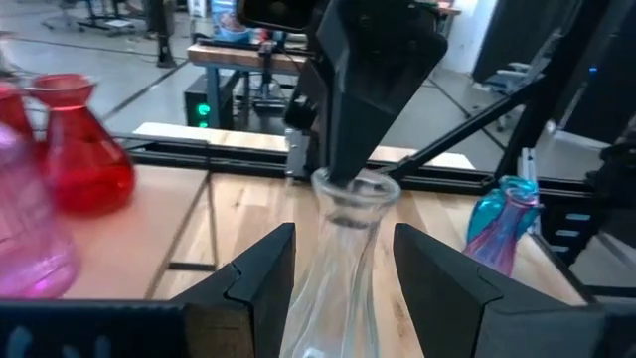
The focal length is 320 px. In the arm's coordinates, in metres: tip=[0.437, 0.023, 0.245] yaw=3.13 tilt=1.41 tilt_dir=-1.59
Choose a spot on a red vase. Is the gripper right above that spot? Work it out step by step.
Red vase: pixel (89, 170)
Going straight down, the gripper lands: below the image
Error right in the image ~ -0.180 m
Error up in the image ~ 0.127 m
Image right, in the arm's axes = (cos(yaw), sin(yaw)) = (cos(3.13), sin(3.13)) = (-1.000, 0.012)
Image up, in the arm's axes = (-sin(yaw), cos(yaw)) = (-0.012, -1.000)
Move = error right * image right + error up * image up = -0.180 * (-1.000, 0.012) + 0.127 * (-0.012, -1.000) = (0.178, -0.129) m
Goal = tip + move = (0.437, 0.023) + (0.178, -0.129) = (0.615, -0.106) m
Length of the move = sqrt(0.178**2 + (-0.129)**2) = 0.220 m
Lined up (within 0.02 m)? 0.220 >= 0.02, so no
